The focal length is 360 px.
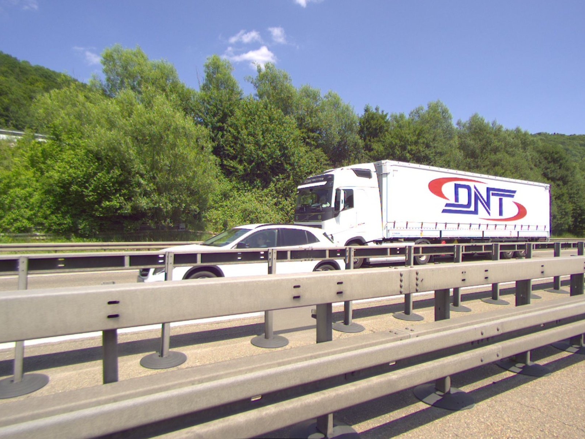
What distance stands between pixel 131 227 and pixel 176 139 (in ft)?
18.3

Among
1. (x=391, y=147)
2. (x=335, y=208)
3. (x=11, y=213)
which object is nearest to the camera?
(x=335, y=208)

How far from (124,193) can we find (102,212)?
1.53 meters

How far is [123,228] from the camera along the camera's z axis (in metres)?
20.5

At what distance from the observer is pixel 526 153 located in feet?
173

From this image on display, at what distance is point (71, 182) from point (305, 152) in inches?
790

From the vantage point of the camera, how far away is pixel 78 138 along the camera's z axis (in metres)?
20.3

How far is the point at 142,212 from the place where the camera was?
71.0 ft

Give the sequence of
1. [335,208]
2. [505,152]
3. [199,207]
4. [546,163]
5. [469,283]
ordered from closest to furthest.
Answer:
[469,283] < [335,208] < [199,207] < [505,152] < [546,163]

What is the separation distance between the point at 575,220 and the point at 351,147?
127ft

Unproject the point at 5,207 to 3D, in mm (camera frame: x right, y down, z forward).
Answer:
(-14732, -568, 17953)

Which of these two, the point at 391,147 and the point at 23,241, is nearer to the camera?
the point at 23,241

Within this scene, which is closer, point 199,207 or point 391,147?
point 199,207

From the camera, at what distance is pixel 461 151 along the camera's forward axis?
49.3 meters

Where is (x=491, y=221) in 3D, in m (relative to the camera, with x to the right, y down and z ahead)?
(10.05, 0.07, 18.56)

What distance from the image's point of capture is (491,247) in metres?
7.61

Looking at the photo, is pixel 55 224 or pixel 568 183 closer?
pixel 55 224

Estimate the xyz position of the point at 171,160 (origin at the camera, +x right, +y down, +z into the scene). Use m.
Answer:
(-7.00, -3.31, 20.61)

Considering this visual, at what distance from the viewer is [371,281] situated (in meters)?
5.95

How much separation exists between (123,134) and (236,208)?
34.1ft

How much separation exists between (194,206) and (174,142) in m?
4.14

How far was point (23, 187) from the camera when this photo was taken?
18.5m

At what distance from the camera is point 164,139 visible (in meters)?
20.2
